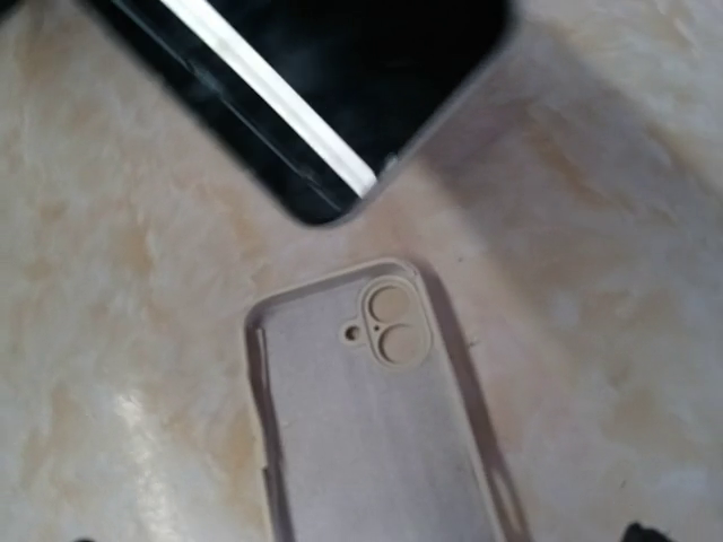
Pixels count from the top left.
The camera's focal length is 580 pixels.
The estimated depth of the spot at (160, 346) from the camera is 0.24 m.
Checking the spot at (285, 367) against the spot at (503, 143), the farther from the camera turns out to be the spot at (503, 143).
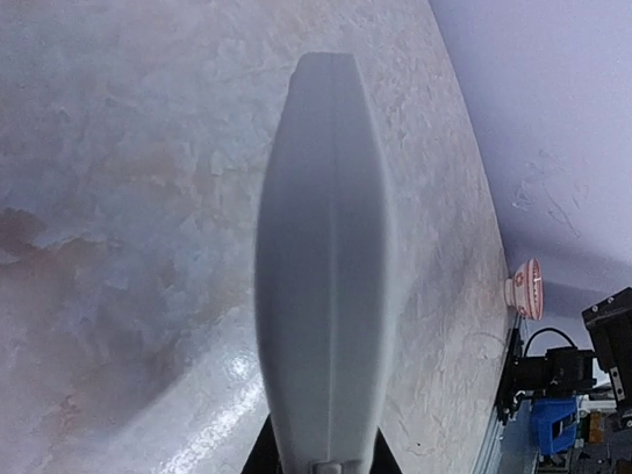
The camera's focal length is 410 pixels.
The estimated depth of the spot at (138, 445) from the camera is 0.15 m.
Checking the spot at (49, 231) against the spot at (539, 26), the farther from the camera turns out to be the spot at (539, 26).
